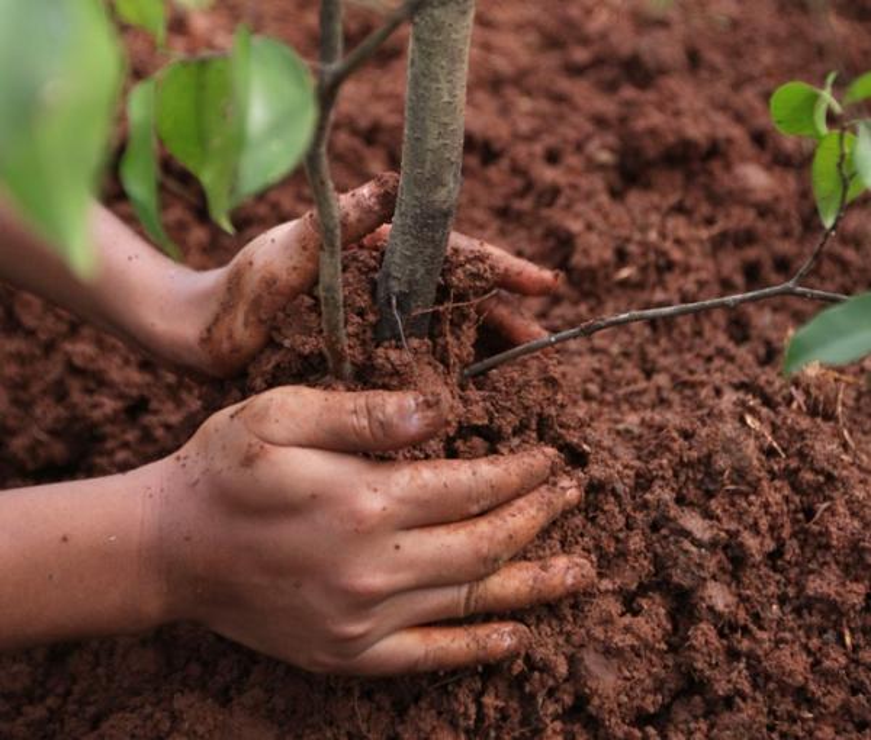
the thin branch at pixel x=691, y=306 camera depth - 64.7 cm
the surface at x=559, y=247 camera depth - 87.4 cm
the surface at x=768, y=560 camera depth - 69.0 cm
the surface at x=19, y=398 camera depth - 79.5 cm
